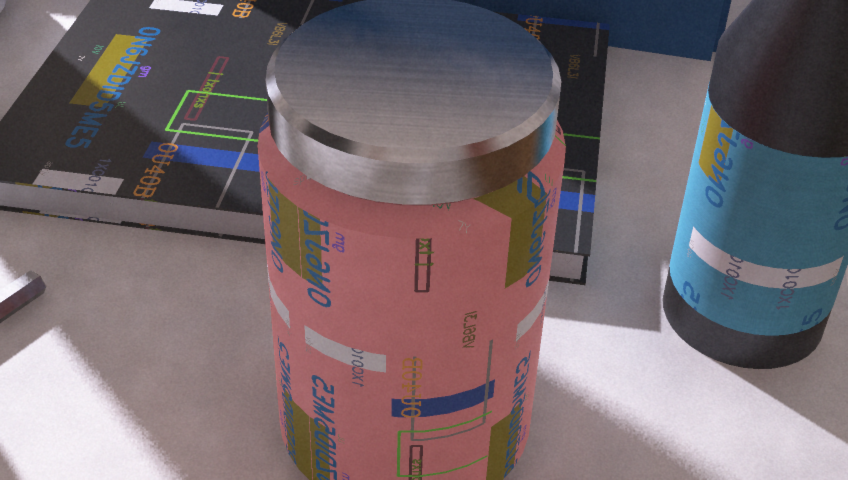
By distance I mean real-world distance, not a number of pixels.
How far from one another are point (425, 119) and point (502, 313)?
0.053 m

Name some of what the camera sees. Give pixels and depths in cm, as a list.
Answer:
- jar (409,237): 25.6 cm

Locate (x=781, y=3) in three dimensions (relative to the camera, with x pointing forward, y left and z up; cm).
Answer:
(31.0, -9.3, 6.1)

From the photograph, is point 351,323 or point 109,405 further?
point 109,405

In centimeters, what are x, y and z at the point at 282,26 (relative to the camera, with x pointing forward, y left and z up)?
(49.1, 5.8, 8.8)

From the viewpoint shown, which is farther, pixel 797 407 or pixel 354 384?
pixel 797 407

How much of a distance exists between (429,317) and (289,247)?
0.118ft

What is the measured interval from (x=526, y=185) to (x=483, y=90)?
2.3 cm

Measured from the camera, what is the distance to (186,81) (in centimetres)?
45.9

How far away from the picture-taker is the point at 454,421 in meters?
0.298

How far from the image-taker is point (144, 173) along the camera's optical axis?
415 mm

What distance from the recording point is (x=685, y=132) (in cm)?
46.6

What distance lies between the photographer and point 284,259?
279mm

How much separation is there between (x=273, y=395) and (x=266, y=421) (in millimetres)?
10

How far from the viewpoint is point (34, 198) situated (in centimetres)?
41.5

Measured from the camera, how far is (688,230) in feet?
1.186

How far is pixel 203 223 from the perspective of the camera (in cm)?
41.0
